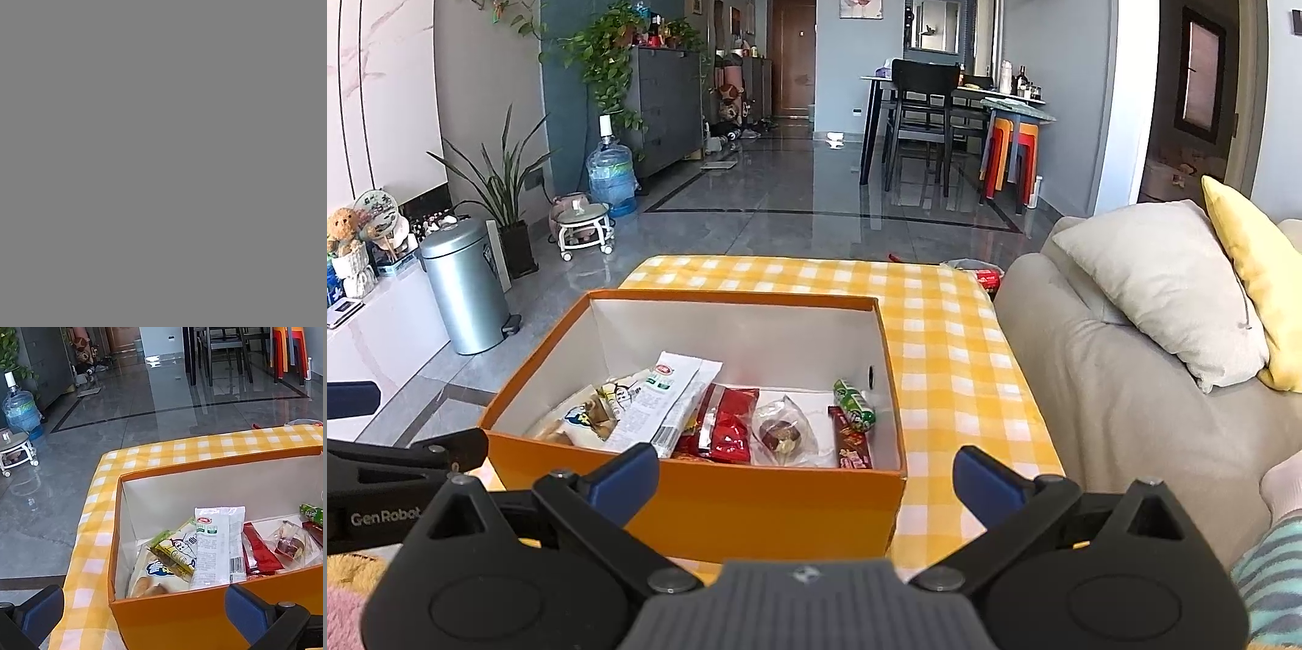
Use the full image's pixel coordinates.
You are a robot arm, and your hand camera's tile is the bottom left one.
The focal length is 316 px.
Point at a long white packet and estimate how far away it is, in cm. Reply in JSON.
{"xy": [215, 545], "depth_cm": 34.1}
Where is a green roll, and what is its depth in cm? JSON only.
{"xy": [320, 517], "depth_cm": 38.2}
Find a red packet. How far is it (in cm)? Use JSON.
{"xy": [261, 555], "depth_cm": 35.4}
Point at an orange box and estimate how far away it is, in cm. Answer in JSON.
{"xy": [196, 626], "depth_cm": 25.6}
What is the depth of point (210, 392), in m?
2.48
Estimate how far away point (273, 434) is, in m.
0.69
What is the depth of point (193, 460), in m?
0.65
